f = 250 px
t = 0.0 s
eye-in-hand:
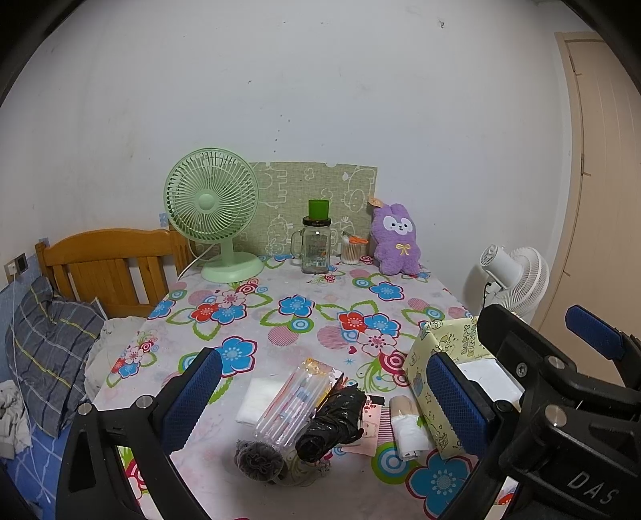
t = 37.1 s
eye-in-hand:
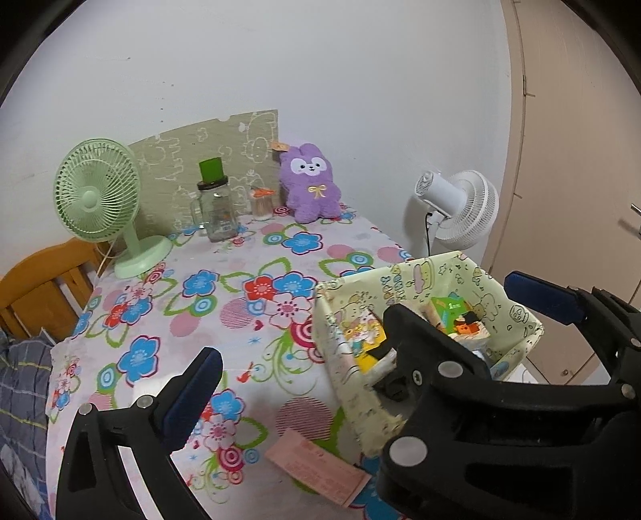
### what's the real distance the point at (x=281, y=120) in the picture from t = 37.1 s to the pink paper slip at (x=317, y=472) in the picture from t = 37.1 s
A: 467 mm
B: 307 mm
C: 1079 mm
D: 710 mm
D

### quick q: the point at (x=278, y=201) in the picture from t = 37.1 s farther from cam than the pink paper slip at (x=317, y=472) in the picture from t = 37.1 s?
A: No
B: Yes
B

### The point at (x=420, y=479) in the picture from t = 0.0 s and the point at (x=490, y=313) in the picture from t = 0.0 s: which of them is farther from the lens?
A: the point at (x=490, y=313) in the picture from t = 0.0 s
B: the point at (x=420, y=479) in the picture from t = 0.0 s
B

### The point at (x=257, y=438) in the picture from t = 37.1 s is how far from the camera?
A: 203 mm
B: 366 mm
A

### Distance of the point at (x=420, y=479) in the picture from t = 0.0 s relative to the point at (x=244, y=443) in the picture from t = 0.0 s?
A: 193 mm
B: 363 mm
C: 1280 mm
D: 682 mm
A

